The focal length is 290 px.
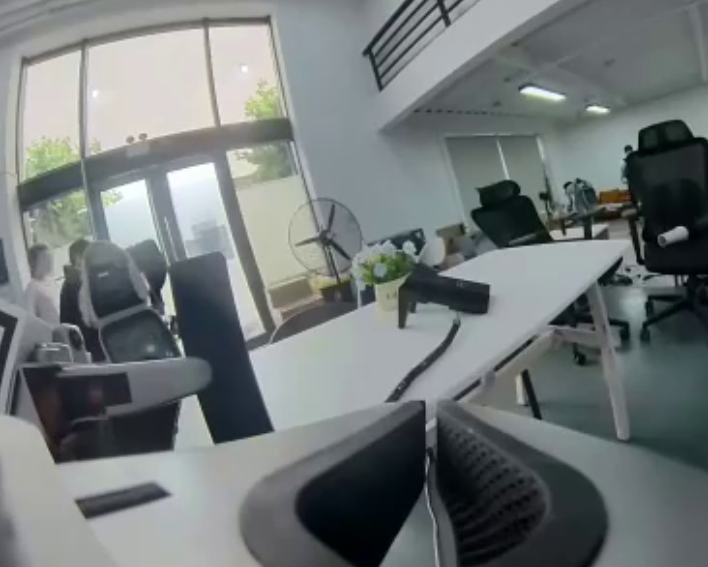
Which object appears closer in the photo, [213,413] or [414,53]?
[213,413]

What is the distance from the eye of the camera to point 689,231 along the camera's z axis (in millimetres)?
919

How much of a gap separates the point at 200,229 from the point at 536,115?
6.111 m

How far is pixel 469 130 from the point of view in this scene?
4.367m

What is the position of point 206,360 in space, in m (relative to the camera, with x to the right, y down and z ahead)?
(-0.102, 0.052, 0.198)

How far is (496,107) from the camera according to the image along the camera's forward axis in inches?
160.03

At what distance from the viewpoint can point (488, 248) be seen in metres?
3.775

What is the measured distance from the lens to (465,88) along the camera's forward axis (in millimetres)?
3257

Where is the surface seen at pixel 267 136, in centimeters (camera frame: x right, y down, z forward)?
(-117.1, -184.3, 358.4)

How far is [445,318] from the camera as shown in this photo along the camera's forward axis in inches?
22.93

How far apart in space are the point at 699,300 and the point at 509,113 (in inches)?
194.07

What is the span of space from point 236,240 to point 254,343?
1242 millimetres

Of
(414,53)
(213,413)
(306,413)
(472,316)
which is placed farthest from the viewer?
(414,53)

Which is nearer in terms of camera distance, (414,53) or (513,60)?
(513,60)

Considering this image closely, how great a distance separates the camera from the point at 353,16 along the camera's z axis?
3.561 m

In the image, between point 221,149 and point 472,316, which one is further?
point 221,149

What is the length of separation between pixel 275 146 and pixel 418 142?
2050 millimetres

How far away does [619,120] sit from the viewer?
340.9cm

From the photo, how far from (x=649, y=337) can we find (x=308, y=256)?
11.406 feet

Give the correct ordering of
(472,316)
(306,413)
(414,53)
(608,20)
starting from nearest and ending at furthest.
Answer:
(306,413), (472,316), (608,20), (414,53)

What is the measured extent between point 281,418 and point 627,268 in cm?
334.7

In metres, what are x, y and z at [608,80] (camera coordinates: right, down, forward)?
(3.677, -3.149, 2.733)

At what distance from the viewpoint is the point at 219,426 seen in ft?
0.721
